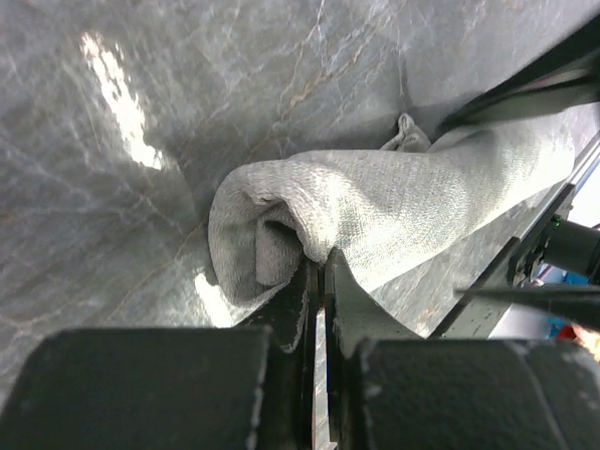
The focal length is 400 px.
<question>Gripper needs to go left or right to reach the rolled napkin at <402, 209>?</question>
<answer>Right</answer>
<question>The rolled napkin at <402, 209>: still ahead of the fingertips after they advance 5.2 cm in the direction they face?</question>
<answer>No</answer>
